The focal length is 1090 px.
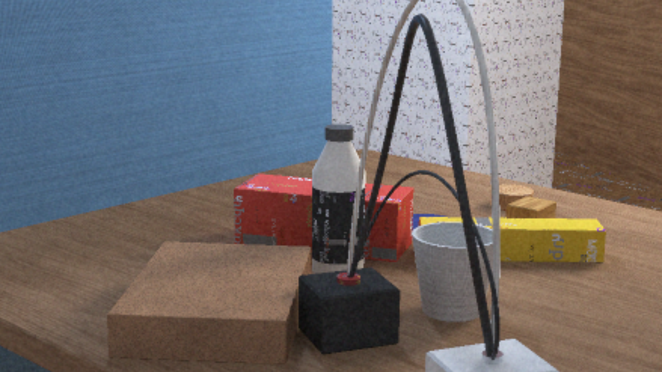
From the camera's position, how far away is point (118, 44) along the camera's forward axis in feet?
4.885

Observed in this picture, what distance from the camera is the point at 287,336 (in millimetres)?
948

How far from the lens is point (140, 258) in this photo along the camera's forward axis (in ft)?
4.015

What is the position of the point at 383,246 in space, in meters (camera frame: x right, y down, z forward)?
(0.059, 0.067, 1.215)

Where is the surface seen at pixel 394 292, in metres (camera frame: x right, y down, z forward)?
(0.057, 0.096, 0.975)

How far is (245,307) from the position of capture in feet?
3.164

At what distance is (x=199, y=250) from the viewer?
3.675 ft

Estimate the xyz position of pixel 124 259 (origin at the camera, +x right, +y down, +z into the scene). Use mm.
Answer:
(-228, 82, 1218)

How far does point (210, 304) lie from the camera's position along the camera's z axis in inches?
38.23

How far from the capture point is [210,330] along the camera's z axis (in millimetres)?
944

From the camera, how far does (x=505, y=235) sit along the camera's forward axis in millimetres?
1215

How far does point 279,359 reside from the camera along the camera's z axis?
94.5 centimetres
